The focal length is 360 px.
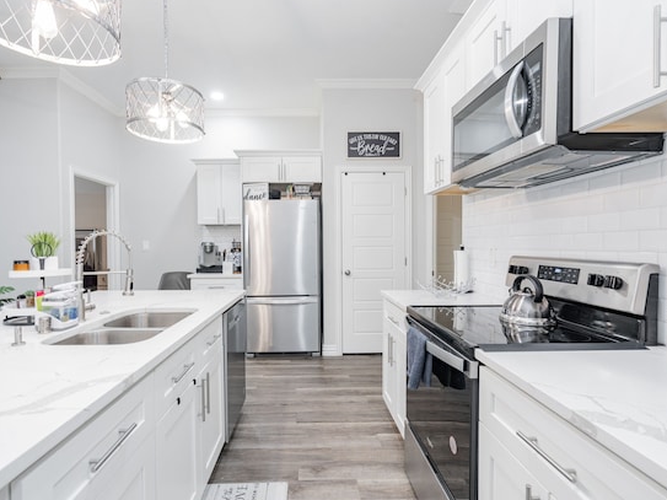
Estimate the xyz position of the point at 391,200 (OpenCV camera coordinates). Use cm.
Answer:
(61, -53, 394)

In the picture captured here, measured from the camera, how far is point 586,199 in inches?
59.9

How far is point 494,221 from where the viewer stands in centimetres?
227

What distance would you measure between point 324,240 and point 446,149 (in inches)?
77.9

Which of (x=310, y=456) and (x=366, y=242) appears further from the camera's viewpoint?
(x=366, y=242)

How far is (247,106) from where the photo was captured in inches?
180

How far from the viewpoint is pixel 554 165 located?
145cm

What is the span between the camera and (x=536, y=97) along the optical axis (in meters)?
1.27

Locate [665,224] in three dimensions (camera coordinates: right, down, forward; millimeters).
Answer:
(1028, -80, 1191)

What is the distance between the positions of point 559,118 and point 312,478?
1961 millimetres

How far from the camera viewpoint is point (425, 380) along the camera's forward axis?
60.8 inches

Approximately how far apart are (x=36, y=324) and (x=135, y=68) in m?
3.20

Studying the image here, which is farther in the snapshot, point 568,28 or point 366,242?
point 366,242

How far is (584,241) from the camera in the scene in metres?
1.52

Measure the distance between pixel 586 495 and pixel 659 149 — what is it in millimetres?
1068

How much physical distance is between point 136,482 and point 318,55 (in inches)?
136

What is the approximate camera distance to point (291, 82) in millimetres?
3919

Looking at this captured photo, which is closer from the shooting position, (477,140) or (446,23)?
(477,140)

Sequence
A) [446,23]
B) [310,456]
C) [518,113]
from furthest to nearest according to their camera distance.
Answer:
[446,23]
[310,456]
[518,113]

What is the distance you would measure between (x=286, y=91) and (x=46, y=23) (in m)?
3.11

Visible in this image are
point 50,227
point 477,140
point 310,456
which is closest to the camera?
point 477,140

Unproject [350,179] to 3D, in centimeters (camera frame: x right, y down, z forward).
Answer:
(17, -75, 392)

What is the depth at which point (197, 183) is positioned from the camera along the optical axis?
4.53 meters
